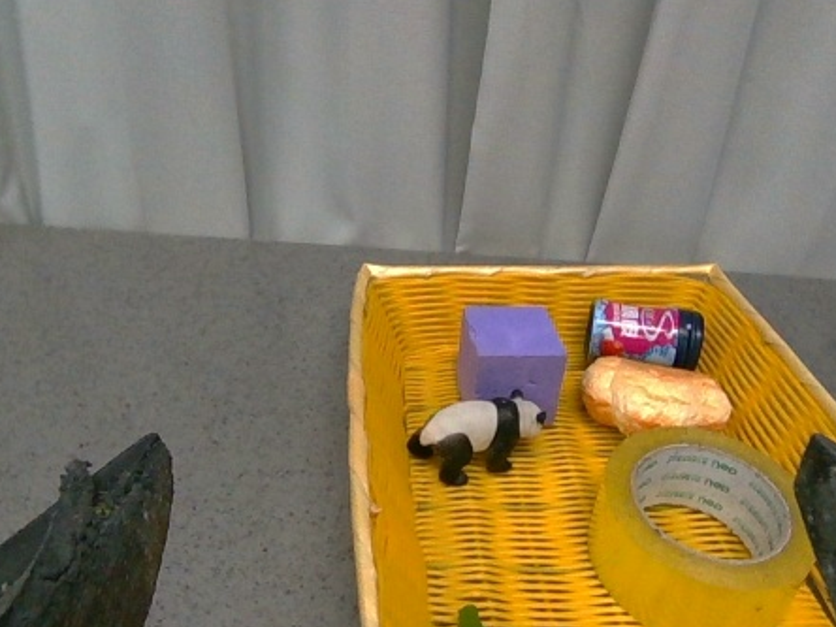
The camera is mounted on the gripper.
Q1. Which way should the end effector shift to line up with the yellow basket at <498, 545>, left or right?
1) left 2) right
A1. 2) right

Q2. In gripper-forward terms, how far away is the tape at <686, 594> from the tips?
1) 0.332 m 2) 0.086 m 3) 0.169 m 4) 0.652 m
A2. 3) 0.169 m

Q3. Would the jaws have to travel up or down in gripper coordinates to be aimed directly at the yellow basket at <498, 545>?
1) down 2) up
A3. 1) down

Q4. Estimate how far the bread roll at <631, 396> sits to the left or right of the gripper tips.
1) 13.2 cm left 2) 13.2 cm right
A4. 2) 13.2 cm right

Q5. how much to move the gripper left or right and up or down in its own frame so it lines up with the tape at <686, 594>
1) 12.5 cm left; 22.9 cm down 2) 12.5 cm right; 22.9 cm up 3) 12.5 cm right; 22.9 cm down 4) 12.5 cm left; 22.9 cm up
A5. 3) 12.5 cm right; 22.9 cm down

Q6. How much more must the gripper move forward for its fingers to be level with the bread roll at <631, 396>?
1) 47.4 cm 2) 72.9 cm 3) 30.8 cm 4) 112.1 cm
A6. 3) 30.8 cm

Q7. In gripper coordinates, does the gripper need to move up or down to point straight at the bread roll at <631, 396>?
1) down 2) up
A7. 1) down

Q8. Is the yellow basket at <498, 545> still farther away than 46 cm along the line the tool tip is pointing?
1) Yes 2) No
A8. 2) No

